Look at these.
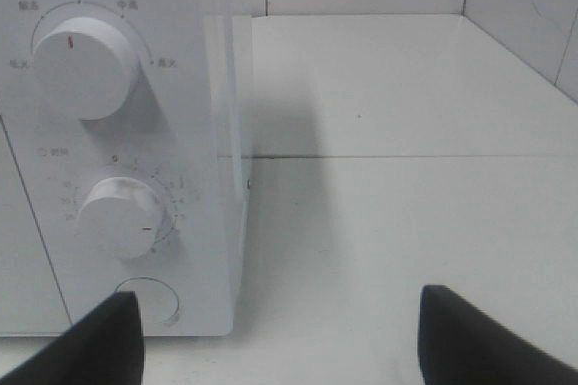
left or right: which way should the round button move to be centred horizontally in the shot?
Right

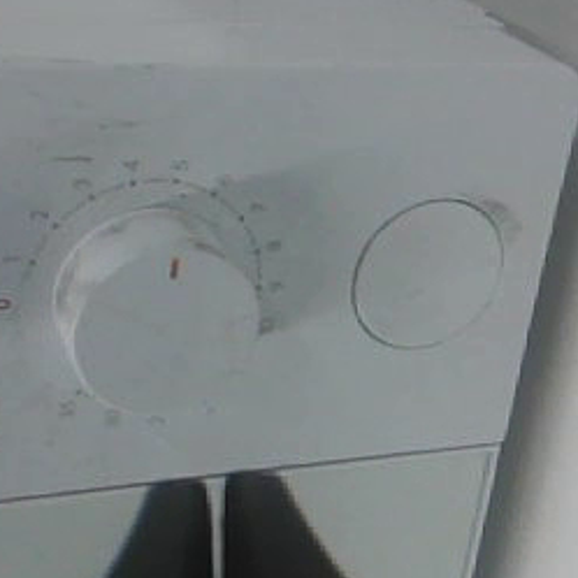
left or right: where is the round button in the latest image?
Right

